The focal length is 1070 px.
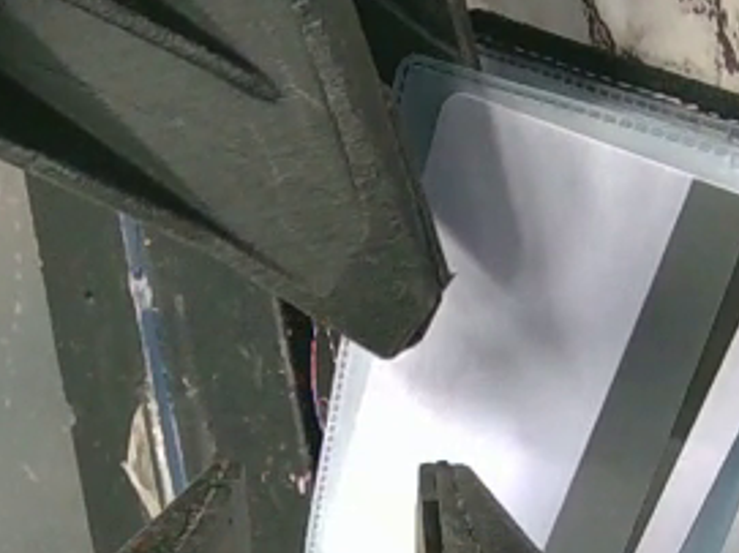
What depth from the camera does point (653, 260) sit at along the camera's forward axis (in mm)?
143

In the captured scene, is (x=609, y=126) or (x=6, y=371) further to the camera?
(x=6, y=371)

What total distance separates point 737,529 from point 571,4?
8.7 centimetres

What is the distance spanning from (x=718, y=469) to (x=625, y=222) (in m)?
0.04

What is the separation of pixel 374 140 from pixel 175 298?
171mm

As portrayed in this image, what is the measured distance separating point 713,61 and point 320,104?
6.5 centimetres

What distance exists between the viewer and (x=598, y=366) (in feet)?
0.49

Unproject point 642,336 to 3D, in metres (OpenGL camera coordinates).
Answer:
(0.037, -0.008, -0.146)

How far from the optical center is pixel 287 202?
133 mm

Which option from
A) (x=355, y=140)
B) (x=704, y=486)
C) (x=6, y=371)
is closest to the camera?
(x=355, y=140)

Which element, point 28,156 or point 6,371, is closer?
point 28,156

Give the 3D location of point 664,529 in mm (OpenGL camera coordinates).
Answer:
(43, -37, -152)

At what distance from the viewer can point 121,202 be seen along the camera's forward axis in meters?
0.14

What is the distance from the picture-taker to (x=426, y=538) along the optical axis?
5.17 inches

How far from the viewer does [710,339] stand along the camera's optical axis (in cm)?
14.2

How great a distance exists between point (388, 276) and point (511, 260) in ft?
0.09

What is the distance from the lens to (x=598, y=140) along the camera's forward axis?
0.14 meters

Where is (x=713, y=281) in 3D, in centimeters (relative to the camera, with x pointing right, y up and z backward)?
(4.5, -0.1, -14.0)

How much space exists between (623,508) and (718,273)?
3.9cm

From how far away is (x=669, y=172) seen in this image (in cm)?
13.8

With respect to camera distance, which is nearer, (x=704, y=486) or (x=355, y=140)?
(x=355, y=140)

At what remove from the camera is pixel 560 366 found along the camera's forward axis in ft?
0.50

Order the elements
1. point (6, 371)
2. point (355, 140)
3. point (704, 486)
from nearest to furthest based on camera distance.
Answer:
1. point (355, 140)
2. point (704, 486)
3. point (6, 371)
